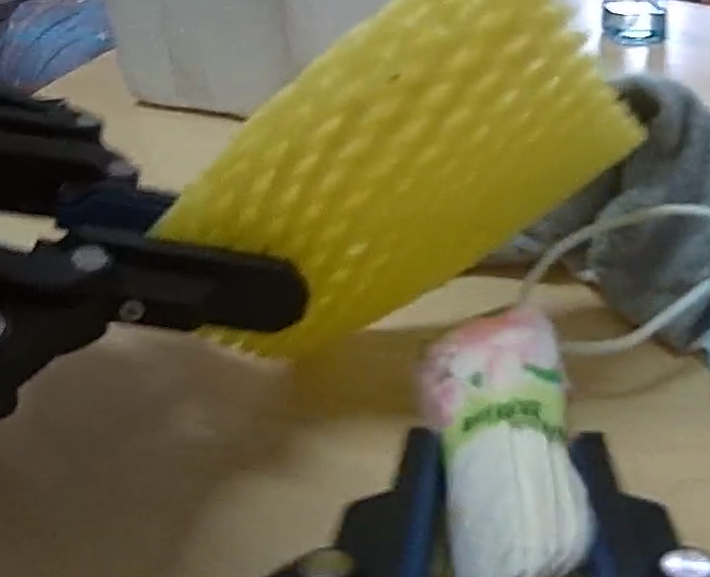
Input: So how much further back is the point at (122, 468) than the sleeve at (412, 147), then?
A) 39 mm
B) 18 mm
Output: A)
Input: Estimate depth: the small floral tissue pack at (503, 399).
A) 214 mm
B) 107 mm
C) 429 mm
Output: B)
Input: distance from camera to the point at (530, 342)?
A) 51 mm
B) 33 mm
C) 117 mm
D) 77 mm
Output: C)
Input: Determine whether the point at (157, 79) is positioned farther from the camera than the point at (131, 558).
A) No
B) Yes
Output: B)
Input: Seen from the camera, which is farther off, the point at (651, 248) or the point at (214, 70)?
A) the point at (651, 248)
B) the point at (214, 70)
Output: B)
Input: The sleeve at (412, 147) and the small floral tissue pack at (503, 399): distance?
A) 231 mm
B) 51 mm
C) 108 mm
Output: B)
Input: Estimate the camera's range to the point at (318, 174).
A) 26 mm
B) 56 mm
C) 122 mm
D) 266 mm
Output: C)
